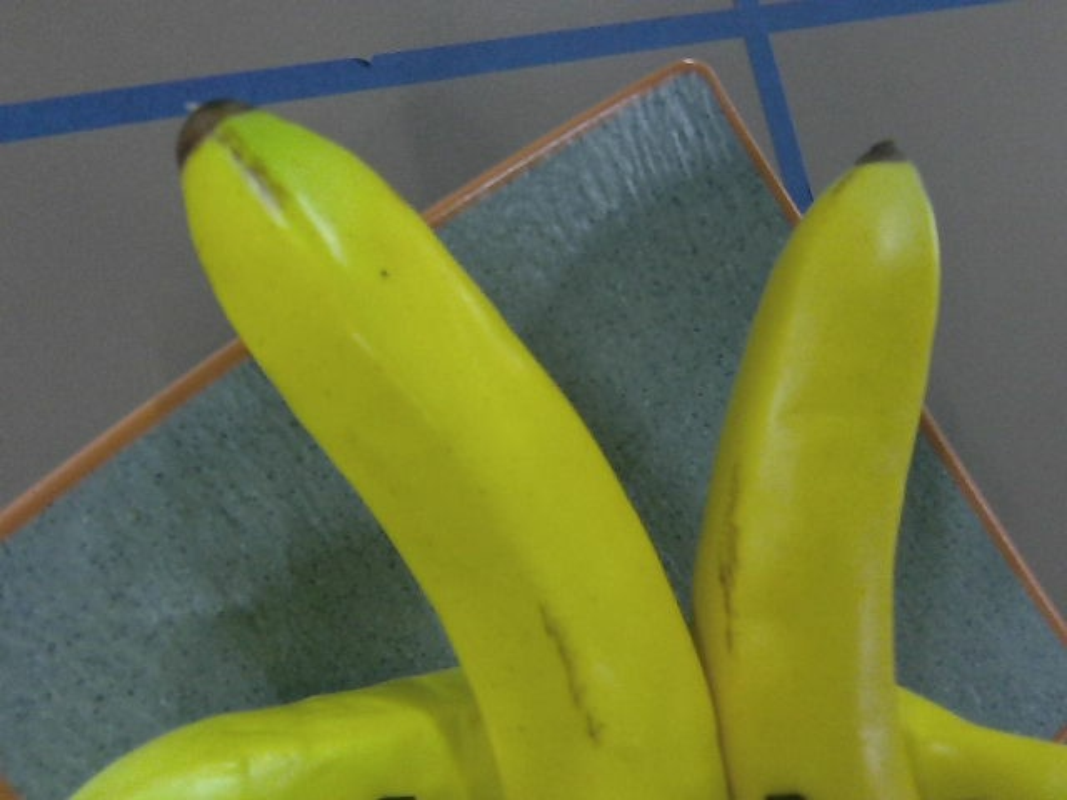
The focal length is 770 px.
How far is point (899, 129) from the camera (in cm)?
28.2
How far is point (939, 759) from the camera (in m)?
0.141
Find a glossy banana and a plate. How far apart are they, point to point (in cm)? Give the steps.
Glossy banana: pixel (806, 499), depth: about 13.4 cm
Plate: pixel (194, 570), depth: about 15.9 cm
Offset in the image plane: about 11.8 cm
Depth offset = 15.9 - 13.4 = 2.5 cm
Straight-line distance = sqrt(offset in the image plane^2 + depth offset^2) = sqrt(11.8^2 + 2.5^2) = 12.1 cm
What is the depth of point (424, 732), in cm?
13.1
